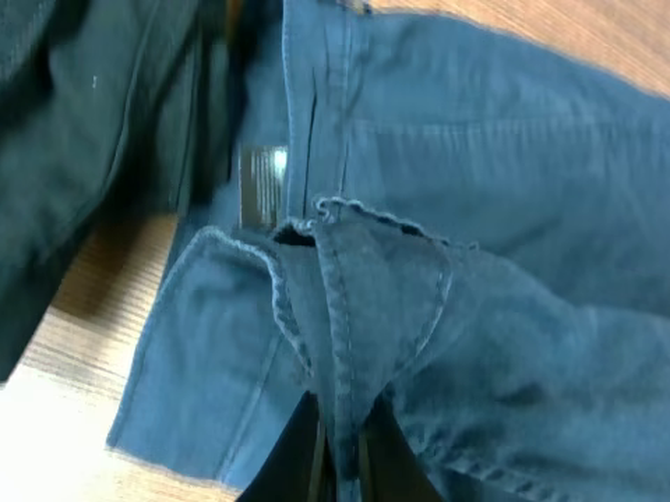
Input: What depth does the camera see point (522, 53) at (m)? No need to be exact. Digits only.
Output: 0.25
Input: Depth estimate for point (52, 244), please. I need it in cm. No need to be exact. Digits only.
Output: 13
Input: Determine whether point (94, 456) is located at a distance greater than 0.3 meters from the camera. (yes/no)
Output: no
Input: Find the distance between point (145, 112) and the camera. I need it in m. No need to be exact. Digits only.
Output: 0.15
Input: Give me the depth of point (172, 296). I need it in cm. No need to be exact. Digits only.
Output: 19
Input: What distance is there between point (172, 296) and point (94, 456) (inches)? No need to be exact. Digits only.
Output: 3
